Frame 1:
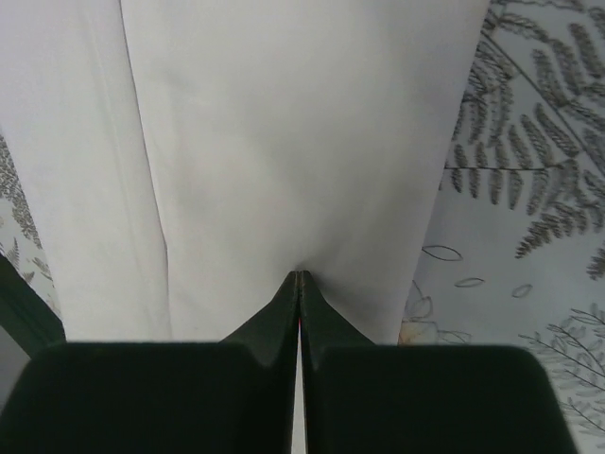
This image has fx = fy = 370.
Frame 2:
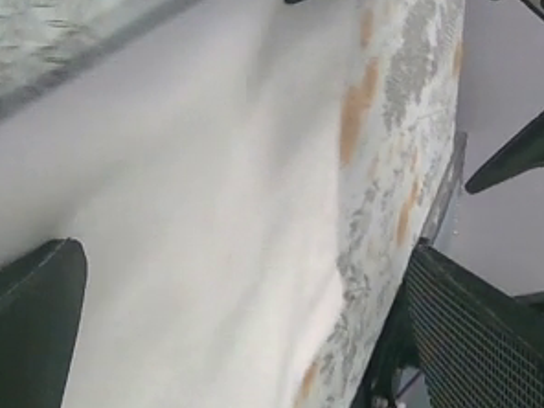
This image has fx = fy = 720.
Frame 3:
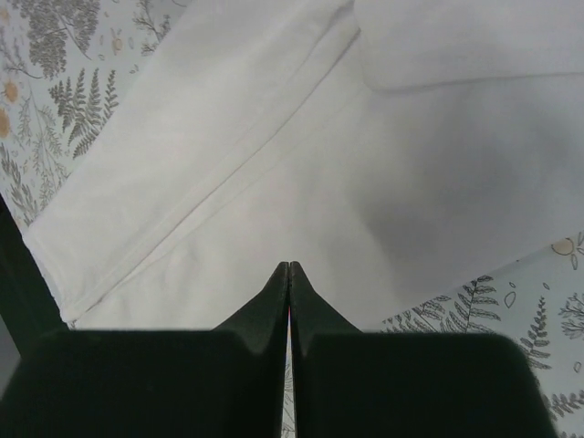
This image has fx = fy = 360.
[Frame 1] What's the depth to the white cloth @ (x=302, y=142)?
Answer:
~12.5 centimetres
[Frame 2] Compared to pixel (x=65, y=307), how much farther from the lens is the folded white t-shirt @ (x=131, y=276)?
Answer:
~6.4 centimetres
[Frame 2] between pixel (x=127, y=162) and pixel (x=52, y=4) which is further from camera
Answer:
pixel (x=127, y=162)
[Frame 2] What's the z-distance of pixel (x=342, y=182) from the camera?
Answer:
~41.5 centimetres
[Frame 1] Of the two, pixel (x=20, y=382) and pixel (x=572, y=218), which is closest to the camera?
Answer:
pixel (x=20, y=382)
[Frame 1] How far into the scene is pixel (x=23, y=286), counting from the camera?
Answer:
~29.2 centimetres
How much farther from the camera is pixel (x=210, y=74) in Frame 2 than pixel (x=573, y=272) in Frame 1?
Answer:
11.8 centimetres
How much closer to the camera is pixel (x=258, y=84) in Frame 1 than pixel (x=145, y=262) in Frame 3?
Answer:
16.7 centimetres
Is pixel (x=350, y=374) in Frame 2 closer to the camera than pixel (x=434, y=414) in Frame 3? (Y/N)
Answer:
N
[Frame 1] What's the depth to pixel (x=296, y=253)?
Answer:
~14.9 centimetres
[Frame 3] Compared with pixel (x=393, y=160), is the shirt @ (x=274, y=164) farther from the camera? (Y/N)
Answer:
Y
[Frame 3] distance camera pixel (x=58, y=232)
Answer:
~34.3 centimetres
